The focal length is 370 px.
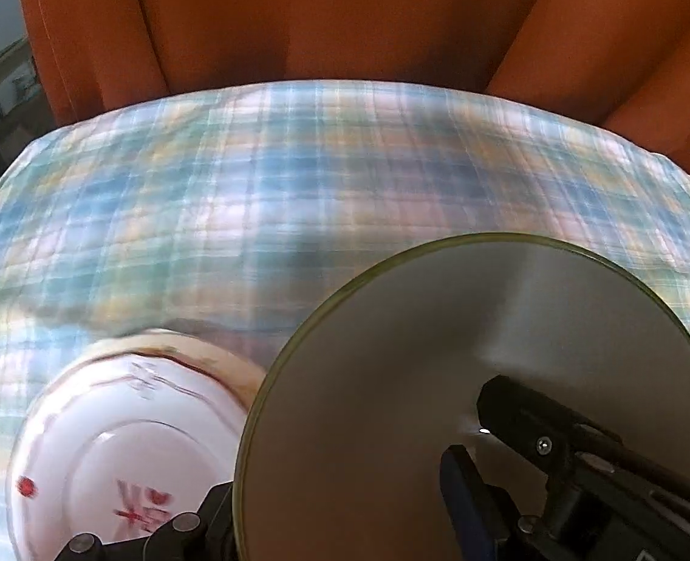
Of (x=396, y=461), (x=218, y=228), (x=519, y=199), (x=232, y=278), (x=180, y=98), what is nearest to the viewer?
(x=396, y=461)

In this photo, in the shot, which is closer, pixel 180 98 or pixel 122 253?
pixel 122 253

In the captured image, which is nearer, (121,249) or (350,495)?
(350,495)

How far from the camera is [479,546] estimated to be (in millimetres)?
63

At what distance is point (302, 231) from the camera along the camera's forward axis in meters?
0.300

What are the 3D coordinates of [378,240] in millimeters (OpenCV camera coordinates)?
(26, -33, 302)

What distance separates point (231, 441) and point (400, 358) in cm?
11.1

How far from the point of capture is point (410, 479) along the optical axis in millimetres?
104

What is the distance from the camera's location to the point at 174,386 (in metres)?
0.177

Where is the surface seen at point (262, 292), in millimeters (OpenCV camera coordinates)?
(-60, 8, 266)

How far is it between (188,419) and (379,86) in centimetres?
42.6

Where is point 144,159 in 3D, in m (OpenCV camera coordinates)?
(-0.211, -0.138, 0.346)

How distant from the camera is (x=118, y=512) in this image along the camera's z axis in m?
0.152

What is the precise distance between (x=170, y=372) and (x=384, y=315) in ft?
0.450

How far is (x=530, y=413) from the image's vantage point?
0.091m

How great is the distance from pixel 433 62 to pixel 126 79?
39.3cm

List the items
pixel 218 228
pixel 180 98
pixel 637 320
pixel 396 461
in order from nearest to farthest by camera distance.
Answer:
pixel 637 320 → pixel 396 461 → pixel 218 228 → pixel 180 98

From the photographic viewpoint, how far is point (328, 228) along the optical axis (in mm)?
304

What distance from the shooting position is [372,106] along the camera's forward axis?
420 mm

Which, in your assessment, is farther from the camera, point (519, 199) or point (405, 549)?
point (519, 199)

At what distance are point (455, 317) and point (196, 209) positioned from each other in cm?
26.9

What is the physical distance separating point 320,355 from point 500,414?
0.062 metres

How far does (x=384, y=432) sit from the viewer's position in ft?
0.345
